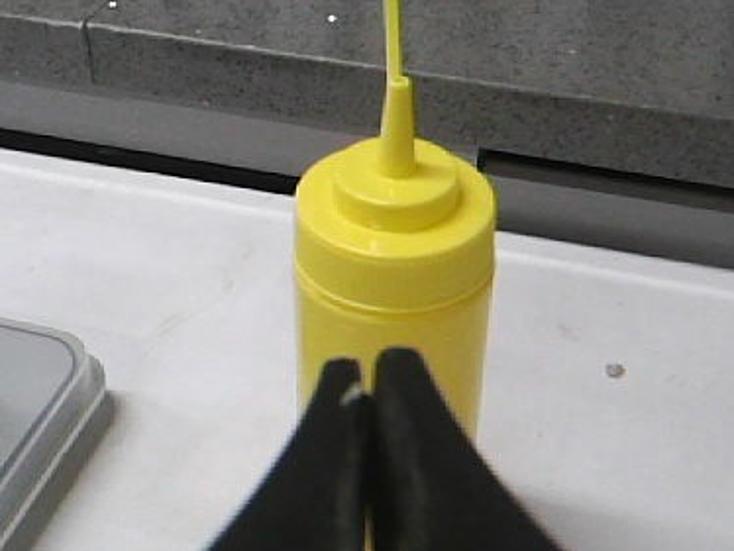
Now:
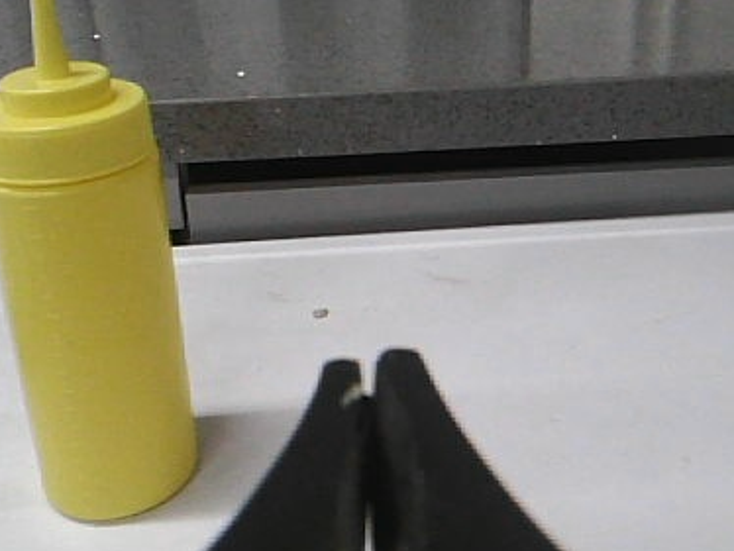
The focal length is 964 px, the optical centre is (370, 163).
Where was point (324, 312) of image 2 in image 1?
[620, 371]
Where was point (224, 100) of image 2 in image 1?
[552, 93]
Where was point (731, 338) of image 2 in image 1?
out of view
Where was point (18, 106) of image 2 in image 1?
[355, 210]
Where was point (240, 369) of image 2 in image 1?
[518, 426]
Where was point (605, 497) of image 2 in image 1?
out of view
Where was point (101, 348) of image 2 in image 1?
hidden
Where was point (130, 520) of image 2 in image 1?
out of view
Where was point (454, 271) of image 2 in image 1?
out of view
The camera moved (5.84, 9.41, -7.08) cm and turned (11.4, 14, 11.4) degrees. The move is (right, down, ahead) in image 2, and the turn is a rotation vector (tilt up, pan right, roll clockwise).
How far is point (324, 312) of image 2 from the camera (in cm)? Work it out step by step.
Match in image 1: (620, 371)
Lens distortion: small
With the camera's turn undone = (620, 371) rotated by (-11.4, -14, -11.4) degrees = (443, 538)
Shift in y = 538 − 312 = 226 px
Pixels from centre = 538 − 163 = 375 px
Depth = (focal length × move down − pixels from centre × move ahead) ÷ shift = (964 × 9.41 − 375 × (-7.08)) ÷ 226 = (9071.24 − (-2655)) ÷ 226 = 11726.24 ÷ 226 = 51.9 cm
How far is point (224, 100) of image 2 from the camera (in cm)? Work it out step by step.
Match in image 1: (552, 93)
Lens distortion: small
With the camera's turn undone = (552, 93) rotated by (-11.4, -14, -11.4) degrees = (317, 274)
Shift in y = 274 − 100 = 174 px
Pixels from centre = 274 − 163 = 111 px
Depth = (focal length × move down − pixels from centre × move ahead) ÷ shift = (964 × 9.41 − 111 × (-7.08)) ÷ 174 = (9071.24 − (-785.88)) ÷ 174 = 9857.12 ÷ 174 = 56.7 cm
